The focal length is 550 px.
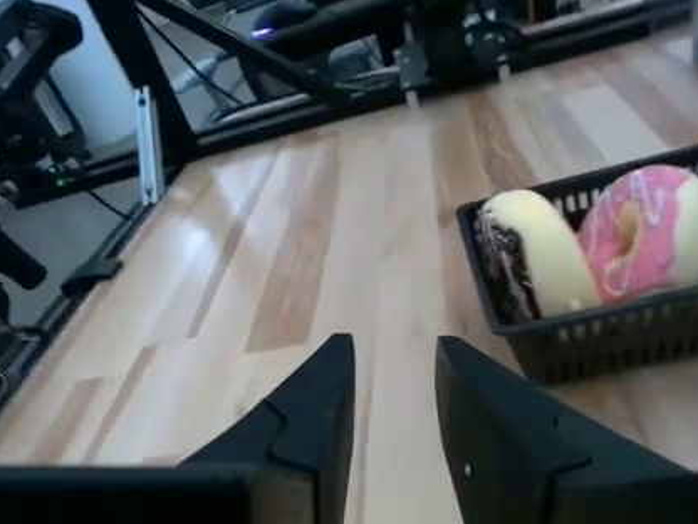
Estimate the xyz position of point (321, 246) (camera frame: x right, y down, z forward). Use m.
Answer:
(-0.022, -0.013, 0.442)

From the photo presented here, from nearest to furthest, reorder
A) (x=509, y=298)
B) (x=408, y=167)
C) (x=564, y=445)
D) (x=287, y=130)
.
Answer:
(x=564, y=445)
(x=509, y=298)
(x=408, y=167)
(x=287, y=130)

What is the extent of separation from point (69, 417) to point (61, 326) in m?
0.132

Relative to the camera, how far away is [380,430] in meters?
0.274

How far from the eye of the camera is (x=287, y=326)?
0.368m

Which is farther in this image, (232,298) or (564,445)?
(232,298)

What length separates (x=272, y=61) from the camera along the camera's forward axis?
651mm

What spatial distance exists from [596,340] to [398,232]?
0.688ft

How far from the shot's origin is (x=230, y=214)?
0.553m

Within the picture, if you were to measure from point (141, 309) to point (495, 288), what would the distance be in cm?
30.5

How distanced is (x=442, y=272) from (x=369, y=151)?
247 mm

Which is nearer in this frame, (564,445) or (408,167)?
(564,445)

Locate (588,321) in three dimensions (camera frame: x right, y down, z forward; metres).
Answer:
(0.098, 0.025, 0.225)

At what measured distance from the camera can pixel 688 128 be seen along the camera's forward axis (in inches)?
16.51

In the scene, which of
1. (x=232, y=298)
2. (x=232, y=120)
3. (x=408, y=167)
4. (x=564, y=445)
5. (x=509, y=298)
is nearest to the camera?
(x=564, y=445)

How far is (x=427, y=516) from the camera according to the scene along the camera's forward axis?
23.0cm

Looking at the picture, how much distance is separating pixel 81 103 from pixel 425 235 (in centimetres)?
424.5

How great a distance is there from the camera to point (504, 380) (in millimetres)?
84

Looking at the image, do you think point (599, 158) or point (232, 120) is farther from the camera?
point (232, 120)

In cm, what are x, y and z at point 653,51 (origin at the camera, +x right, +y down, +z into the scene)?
(31.7, -21.9, 56.8)

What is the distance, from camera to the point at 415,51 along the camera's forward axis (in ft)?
2.382

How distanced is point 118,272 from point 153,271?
0.048 m

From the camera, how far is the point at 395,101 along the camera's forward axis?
2.181 feet
